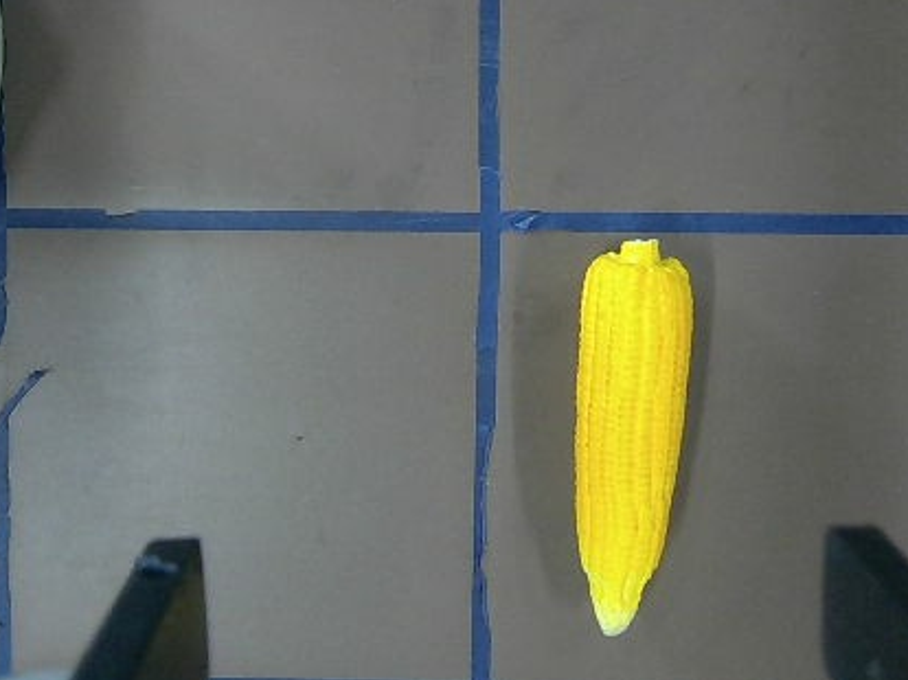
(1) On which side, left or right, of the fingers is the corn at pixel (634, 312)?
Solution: Right
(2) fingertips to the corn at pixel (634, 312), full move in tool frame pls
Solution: Right 76 mm, then down 28 mm, then forward 295 mm
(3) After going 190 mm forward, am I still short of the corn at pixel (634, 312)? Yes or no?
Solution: Yes
